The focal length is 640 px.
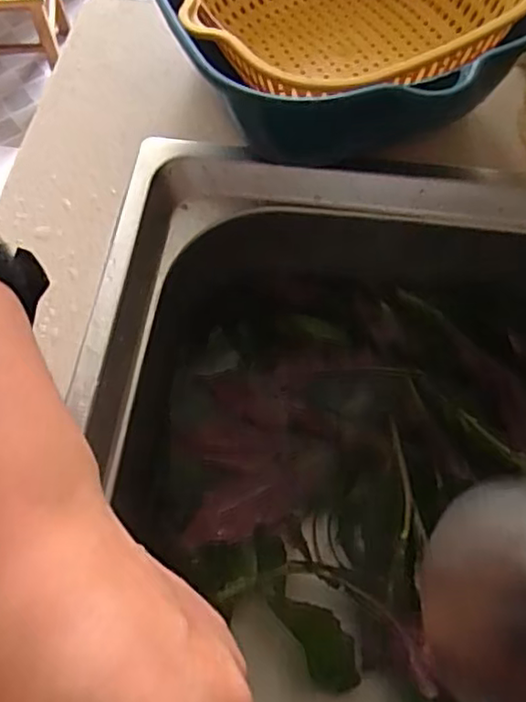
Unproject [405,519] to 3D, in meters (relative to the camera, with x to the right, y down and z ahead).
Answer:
(0.096, 0.112, 0.455)

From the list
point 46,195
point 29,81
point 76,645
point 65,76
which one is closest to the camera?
point 76,645

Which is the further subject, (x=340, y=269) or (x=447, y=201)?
(x=340, y=269)

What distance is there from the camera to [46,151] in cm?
47.0

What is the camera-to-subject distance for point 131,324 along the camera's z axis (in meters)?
0.411

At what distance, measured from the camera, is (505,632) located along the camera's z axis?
126 millimetres

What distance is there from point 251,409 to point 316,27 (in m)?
0.318

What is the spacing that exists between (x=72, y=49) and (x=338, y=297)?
12.12 inches

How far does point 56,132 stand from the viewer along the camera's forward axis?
47.8cm

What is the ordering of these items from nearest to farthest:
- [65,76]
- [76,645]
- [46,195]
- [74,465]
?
[76,645] < [74,465] < [46,195] < [65,76]

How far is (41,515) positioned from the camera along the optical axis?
18.7cm

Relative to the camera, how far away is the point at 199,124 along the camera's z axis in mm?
468

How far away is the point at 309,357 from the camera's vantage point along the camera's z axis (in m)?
0.508

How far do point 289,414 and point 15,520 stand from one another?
12.42 inches

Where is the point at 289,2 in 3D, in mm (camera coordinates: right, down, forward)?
(23, -299, 519)

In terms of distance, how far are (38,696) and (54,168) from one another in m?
0.380

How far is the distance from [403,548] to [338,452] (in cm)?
7.6

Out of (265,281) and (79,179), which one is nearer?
(79,179)

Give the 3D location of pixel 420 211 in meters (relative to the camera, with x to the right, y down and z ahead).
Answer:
(0.114, -0.102, 0.461)

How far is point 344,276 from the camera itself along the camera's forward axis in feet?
1.772

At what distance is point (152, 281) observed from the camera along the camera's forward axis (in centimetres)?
43.2

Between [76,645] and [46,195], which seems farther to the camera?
[46,195]

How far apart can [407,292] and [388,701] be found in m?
0.293
